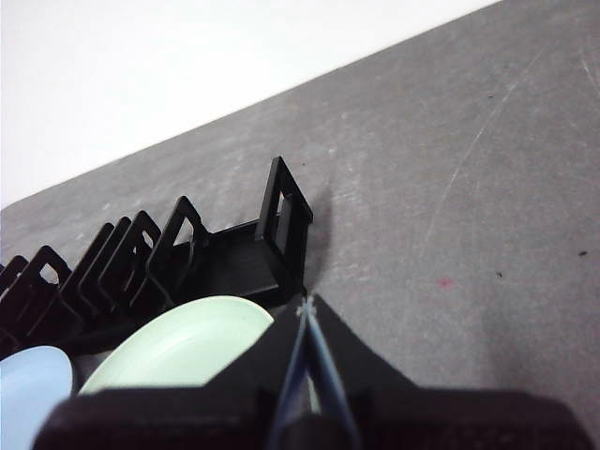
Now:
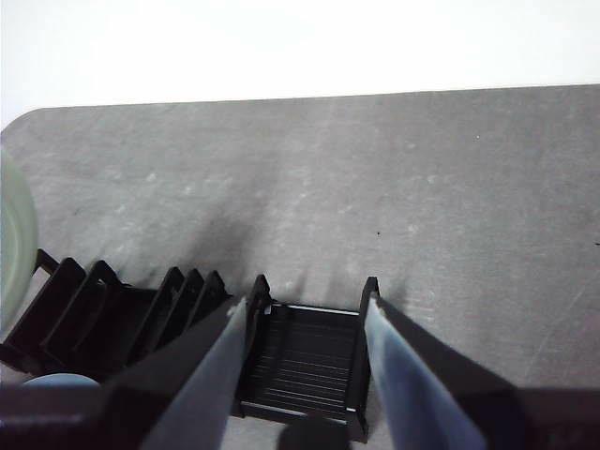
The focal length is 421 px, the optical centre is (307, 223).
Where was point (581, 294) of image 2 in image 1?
[482, 131]
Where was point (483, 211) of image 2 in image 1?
[389, 116]
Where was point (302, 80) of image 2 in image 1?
[228, 95]
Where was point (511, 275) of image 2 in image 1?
[419, 144]
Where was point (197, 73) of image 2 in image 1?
[139, 120]
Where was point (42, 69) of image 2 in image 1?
[9, 161]
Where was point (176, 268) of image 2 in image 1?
[108, 223]
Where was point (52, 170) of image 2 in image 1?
[22, 234]
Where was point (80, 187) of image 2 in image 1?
[45, 236]
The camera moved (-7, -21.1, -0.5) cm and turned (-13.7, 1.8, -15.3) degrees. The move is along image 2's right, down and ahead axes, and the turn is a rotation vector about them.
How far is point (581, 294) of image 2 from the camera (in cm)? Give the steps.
Same point in image 1: (482, 131)
Lens distortion: small
With the camera's turn undone = (482, 131) rotated by (13.7, -1.8, 15.3) degrees = (511, 74)
Parallax in y = 74 - 294 = -220 px
Pixels from centre = 74 - 223 = -149 px
Depth = (focal length × move down - pixels from centre × move ahead) / parallax = (421 × (-21.1) - (-149) × (-0.5)) / (-220) = (-8883.1 - 74.5) / (-220) = -8957.6 / (-220) = 40.7 cm
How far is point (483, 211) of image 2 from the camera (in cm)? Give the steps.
Same point in image 1: (389, 116)
Lens distortion: small
With the camera's turn undone = (389, 116) rotated by (13.7, -1.8, 15.3) degrees = (424, 29)
Parallax in y = 29 - 211 = -182 px
Pixels from centre = 29 - 223 = -194 px
Depth = (focal length × move down - pixels from centre × move ahead) / parallax = (421 × (-21.1) - (-194) × (-0.5)) / (-182) = (-8883.1 - 97) / (-182) = -8980.1 / (-182) = 49.3 cm
